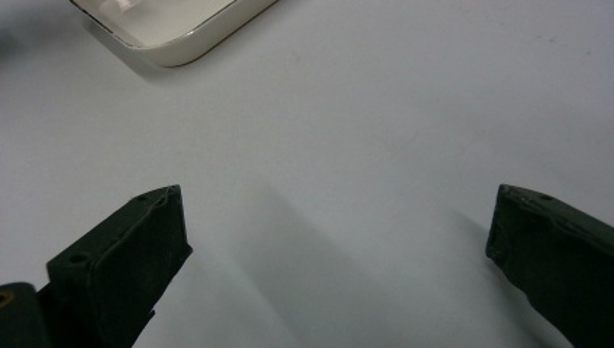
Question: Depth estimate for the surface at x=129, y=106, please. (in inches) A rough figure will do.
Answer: 7 in

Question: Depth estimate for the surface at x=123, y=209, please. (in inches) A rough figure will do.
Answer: 3 in

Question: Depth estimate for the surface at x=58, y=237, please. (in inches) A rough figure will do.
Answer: 5 in

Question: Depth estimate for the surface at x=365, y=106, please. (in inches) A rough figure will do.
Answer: 5 in

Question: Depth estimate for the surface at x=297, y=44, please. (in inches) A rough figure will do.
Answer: 7 in

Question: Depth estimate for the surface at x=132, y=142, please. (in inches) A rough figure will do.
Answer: 6 in

